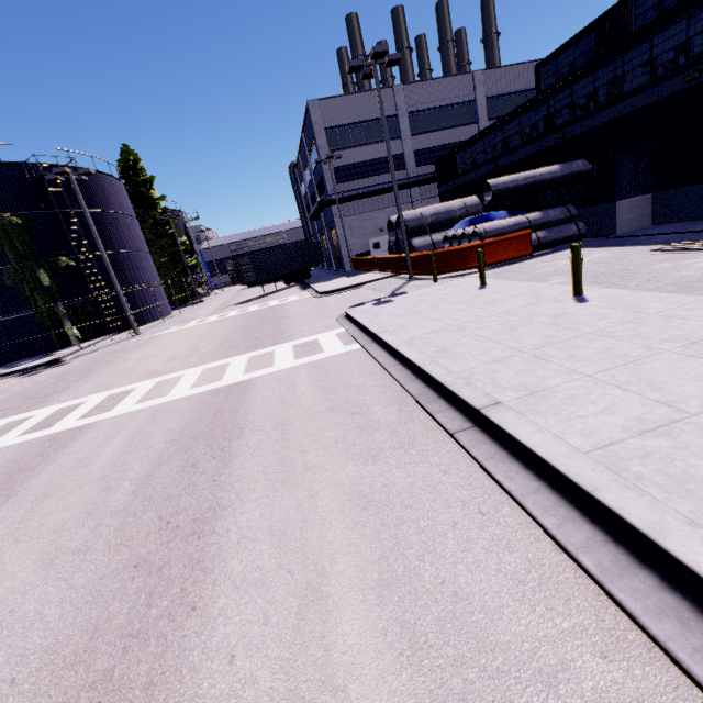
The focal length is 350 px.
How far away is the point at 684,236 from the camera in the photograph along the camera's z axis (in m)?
13.0

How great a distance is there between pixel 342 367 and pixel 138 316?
2746 cm

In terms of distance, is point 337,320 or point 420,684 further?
point 337,320

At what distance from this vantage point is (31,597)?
3516mm

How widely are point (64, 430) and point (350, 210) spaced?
30.8 metres

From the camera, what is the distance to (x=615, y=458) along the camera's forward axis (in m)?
3.15

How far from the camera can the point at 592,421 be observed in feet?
12.2

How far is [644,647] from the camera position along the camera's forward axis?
2.05 m

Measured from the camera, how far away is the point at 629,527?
2.53 metres

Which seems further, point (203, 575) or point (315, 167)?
point (315, 167)

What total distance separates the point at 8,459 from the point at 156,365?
19.9ft

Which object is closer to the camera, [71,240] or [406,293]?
[406,293]

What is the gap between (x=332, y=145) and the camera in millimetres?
32438

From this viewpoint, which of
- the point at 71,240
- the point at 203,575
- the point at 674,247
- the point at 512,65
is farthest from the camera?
the point at 512,65

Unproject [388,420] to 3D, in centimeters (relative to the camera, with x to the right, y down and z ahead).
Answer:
(55, 103, 527)

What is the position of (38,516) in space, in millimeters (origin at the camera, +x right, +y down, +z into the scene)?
(-4365, 2309, 4910)

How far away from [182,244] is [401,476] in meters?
44.9

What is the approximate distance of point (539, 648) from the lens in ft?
7.10

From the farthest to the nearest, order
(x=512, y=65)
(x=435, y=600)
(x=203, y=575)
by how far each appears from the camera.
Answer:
1. (x=512, y=65)
2. (x=203, y=575)
3. (x=435, y=600)

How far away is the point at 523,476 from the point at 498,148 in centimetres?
2607

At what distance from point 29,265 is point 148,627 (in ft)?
96.4

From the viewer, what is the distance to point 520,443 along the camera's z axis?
12.1ft

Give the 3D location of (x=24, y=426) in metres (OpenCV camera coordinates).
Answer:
(-8.66, 1.99, 9.31)
